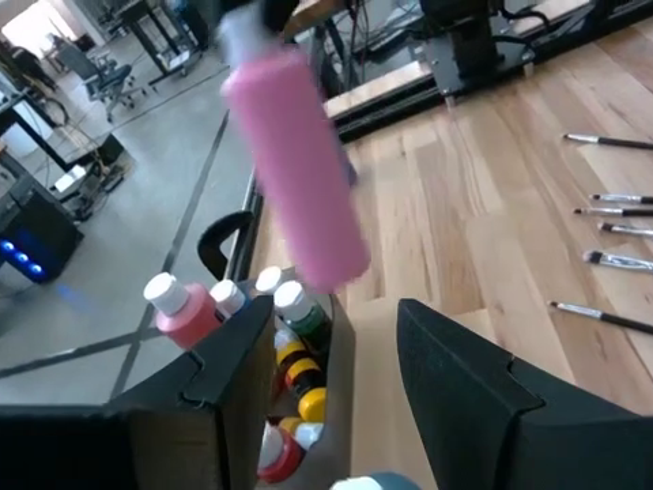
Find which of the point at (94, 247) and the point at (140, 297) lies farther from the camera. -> The point at (94, 247).
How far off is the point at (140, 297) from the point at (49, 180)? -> 250 centimetres.
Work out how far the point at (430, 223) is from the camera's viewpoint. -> 50 centimetres.
